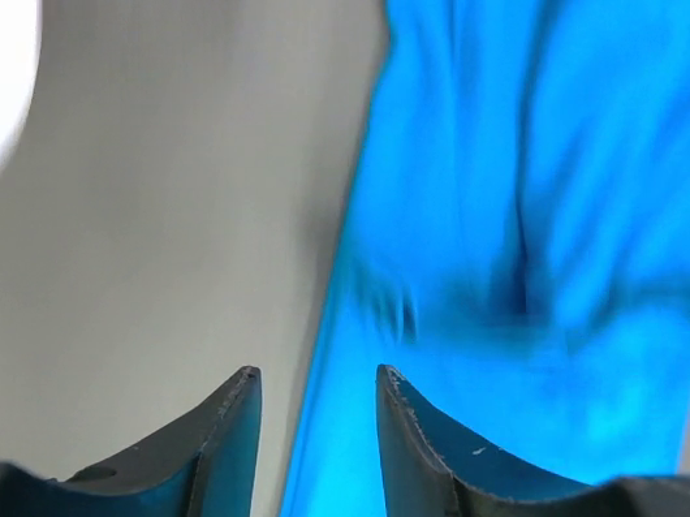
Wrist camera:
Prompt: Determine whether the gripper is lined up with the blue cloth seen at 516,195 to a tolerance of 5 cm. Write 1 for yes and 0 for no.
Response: 0

